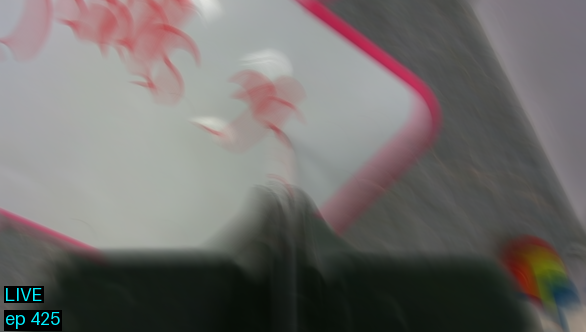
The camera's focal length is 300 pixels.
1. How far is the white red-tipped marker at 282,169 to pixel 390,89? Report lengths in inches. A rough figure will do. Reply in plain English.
I'd say 3 inches.
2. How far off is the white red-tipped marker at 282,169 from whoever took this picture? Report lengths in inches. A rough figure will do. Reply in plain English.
It's about 6 inches away.
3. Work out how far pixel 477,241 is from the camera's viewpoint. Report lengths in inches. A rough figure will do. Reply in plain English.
It's about 17 inches away.
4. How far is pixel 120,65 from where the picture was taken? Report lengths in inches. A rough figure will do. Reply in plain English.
Maybe 7 inches.
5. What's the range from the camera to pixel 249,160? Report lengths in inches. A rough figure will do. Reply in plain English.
Maybe 8 inches.
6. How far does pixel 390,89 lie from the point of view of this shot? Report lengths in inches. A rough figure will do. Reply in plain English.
Roughly 7 inches from the viewpoint.
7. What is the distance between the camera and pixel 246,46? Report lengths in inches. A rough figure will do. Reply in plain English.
6 inches.
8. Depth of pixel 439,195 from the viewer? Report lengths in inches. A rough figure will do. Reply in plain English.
About 16 inches.
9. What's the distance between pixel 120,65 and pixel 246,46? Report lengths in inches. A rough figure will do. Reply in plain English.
That's roughly 3 inches.
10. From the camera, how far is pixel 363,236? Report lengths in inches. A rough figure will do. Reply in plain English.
Somewhere near 15 inches.
